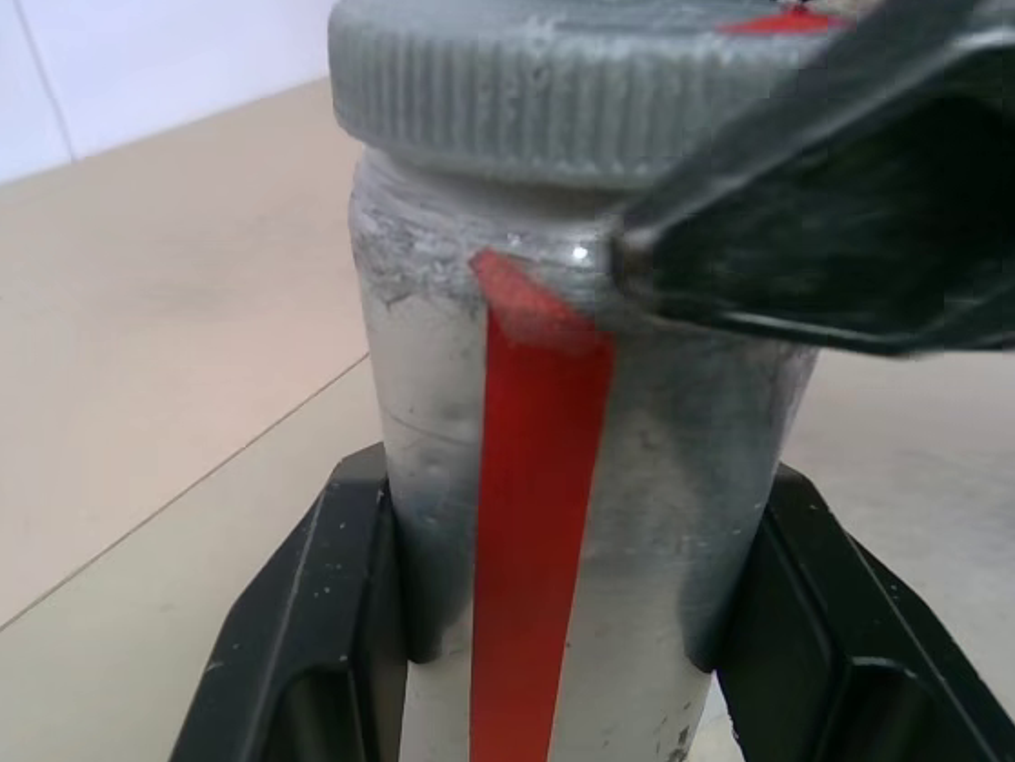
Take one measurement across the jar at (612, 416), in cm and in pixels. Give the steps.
Real span ≈ 3.7 cm
Opposite edges: (382, 416), (792, 416)
Span in pixels = 792 - 382 = 410 px
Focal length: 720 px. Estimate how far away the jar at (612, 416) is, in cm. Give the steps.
Depth = focal length × real span / span in pixels = 720 × 3.7 / 410 = 6.5 cm
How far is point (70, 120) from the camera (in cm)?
53.1
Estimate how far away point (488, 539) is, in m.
0.064
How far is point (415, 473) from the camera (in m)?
0.067
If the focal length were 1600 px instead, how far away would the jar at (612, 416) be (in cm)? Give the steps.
Depth = focal length × real span / span in pixels = 1600 × 3.7 / 410 = 14.4 cm
